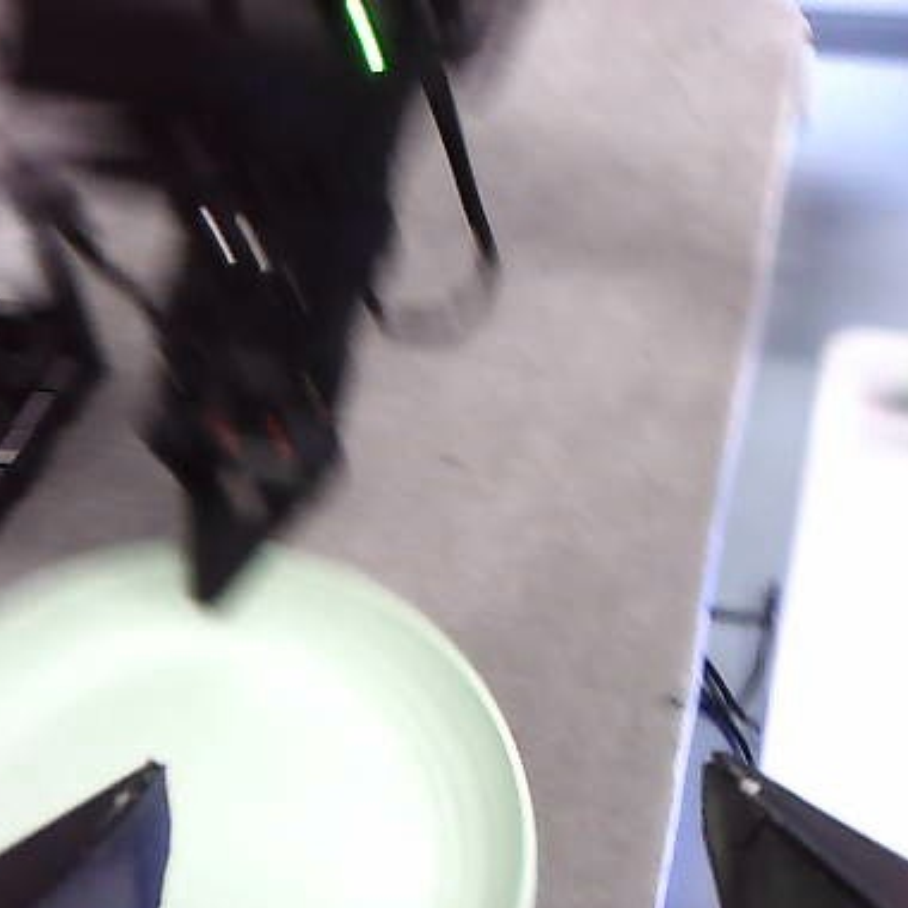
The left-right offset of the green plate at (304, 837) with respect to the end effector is 4.6 cm to the left.
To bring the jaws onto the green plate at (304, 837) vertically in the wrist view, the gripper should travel 14.3 cm down.
